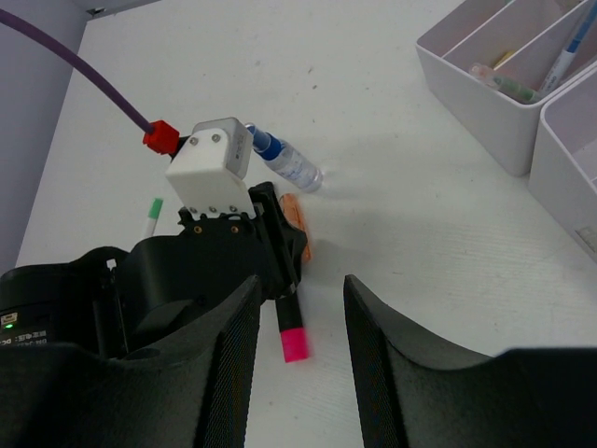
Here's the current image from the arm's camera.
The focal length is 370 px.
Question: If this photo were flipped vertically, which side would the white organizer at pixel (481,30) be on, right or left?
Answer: right

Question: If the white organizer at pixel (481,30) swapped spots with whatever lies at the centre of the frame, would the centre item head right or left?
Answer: right

